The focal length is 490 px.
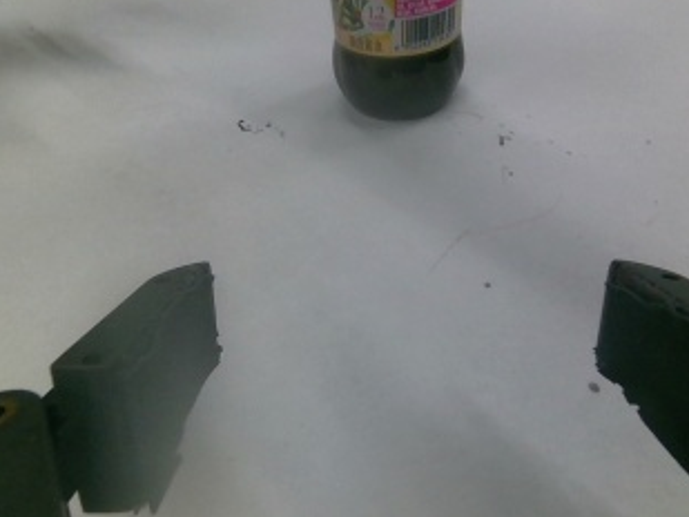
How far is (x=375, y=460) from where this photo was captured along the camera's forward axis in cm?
13.2

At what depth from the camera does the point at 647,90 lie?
237 millimetres

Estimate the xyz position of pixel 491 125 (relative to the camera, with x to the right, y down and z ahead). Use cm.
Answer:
(7.1, -6.4, 23.0)

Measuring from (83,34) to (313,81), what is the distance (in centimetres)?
20.4

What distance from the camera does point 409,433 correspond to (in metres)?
0.136

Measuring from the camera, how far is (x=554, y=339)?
15.0 centimetres

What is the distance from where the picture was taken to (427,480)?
0.417 ft

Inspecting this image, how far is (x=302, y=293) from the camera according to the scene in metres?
0.174

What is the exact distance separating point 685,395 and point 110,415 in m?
0.084

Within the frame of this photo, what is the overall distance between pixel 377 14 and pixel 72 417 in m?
0.190

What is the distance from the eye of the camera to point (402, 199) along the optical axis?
0.662ft

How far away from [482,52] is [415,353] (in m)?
0.207

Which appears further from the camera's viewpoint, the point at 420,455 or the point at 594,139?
the point at 594,139

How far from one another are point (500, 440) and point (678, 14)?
30.2cm

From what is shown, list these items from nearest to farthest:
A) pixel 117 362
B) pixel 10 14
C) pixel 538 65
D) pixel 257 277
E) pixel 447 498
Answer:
pixel 117 362 → pixel 447 498 → pixel 257 277 → pixel 538 65 → pixel 10 14

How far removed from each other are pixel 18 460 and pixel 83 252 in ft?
0.550

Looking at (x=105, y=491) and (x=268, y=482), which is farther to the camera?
(x=268, y=482)

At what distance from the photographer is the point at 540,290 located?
0.163m

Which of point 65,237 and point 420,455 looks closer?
point 420,455

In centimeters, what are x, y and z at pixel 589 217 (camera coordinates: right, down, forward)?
(9.5, -1.6, 18.3)

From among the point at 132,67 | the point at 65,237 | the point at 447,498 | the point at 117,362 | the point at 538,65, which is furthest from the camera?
the point at 132,67

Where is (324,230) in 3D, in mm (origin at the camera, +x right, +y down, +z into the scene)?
(-8, -11, 194)

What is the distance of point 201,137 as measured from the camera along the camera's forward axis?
25.0 cm
